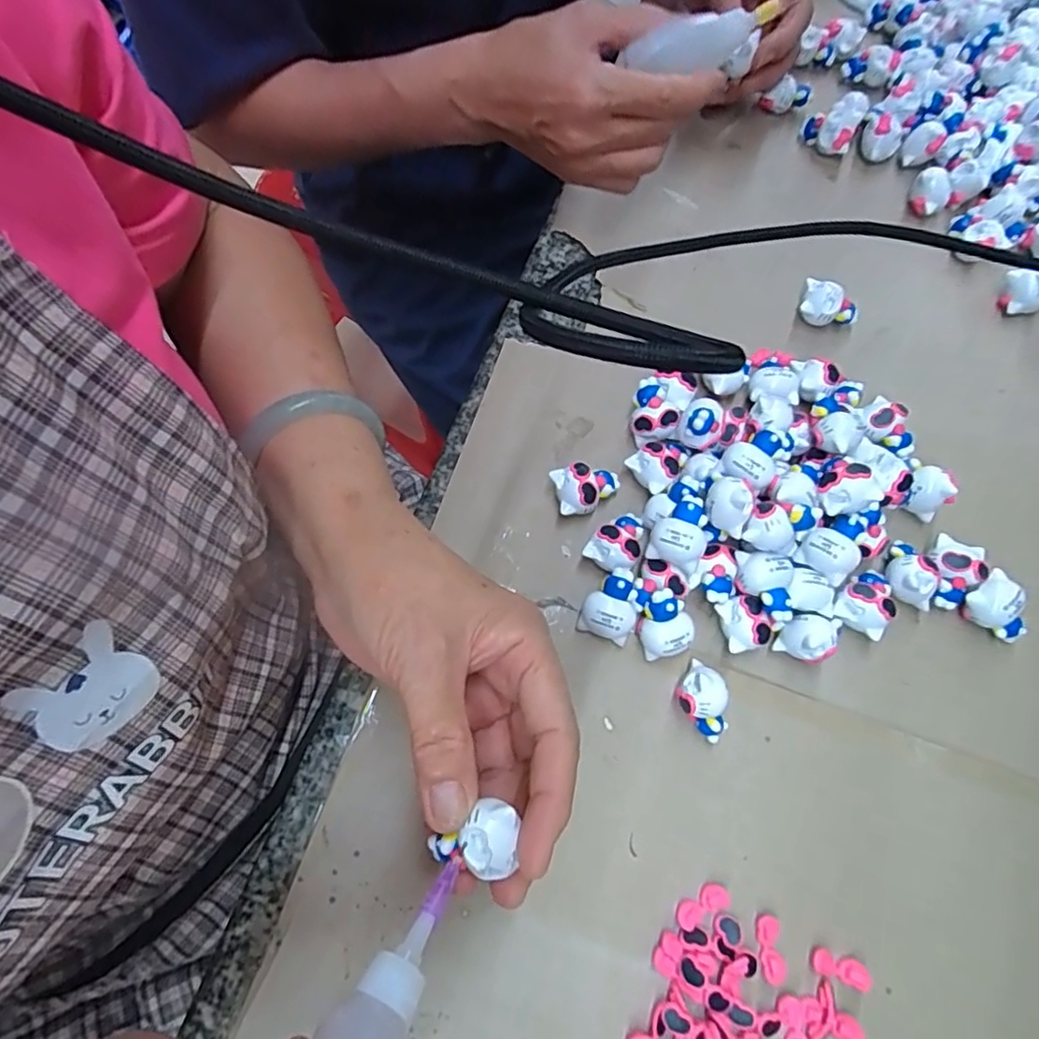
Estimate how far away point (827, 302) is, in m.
0.342
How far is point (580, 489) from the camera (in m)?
0.301
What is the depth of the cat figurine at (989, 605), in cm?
29.7
